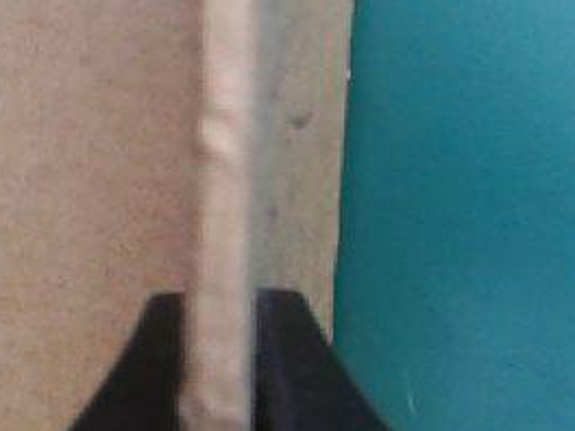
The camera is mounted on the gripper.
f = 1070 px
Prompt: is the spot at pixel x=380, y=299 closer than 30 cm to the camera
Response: Yes

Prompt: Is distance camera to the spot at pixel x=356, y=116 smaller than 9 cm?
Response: No

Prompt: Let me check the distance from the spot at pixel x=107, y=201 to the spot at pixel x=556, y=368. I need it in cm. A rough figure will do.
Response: I'd say 8 cm.

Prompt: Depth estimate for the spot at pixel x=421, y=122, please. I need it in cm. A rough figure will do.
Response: About 18 cm from the camera.

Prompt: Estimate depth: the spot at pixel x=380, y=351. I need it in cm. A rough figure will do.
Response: Estimated at 19 cm.

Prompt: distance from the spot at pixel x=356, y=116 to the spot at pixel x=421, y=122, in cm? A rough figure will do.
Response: Close to 1 cm.

